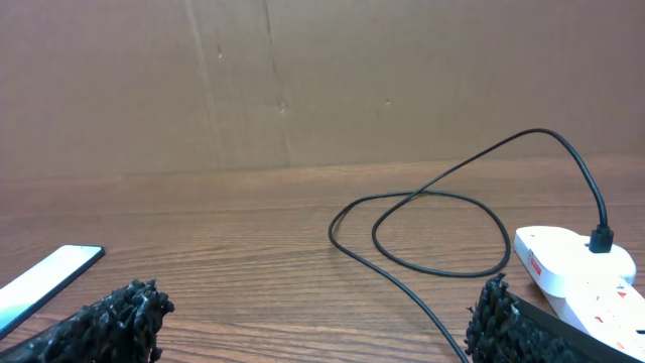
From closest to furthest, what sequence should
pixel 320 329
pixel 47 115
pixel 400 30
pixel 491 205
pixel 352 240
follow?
pixel 320 329, pixel 352 240, pixel 491 205, pixel 400 30, pixel 47 115

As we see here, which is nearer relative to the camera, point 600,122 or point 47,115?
point 600,122

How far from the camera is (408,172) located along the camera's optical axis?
0.573m

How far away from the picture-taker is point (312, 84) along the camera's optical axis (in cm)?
58.3

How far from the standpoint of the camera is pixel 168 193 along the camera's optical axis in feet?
1.985

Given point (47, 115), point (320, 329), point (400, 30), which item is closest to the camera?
point (320, 329)

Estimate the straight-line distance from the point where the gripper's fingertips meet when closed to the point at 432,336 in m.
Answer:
0.235

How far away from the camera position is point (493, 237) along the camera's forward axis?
392mm

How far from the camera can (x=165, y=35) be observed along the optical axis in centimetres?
58.0

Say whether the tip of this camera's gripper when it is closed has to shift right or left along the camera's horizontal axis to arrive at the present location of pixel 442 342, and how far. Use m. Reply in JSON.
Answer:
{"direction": "right", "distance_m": 0.105}

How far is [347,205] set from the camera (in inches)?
19.55

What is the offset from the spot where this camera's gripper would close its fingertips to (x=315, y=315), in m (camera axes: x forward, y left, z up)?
(0.223, 0.003, -0.096)

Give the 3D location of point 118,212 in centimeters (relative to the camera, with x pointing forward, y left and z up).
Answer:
(56.0, 34.7, -5.5)

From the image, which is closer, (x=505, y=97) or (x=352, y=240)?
(x=352, y=240)

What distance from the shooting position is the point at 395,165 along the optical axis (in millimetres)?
605

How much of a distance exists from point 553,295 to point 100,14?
77.4 centimetres

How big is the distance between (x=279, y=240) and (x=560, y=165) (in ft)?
1.551

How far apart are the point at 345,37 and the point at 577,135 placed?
0.433m

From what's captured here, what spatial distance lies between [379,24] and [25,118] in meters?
0.745

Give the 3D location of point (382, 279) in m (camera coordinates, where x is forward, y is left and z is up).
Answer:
(0.350, -0.067, -0.107)

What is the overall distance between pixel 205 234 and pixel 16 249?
0.294m

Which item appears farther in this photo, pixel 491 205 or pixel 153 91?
pixel 153 91

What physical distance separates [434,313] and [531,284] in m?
0.104

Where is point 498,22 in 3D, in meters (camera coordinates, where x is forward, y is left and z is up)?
(0.505, -0.279, 0.245)

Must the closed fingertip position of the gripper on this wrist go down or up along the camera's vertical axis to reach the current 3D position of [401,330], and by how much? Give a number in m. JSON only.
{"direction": "down", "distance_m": 0.100}

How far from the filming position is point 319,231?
444 mm

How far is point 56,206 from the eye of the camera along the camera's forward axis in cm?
61.0
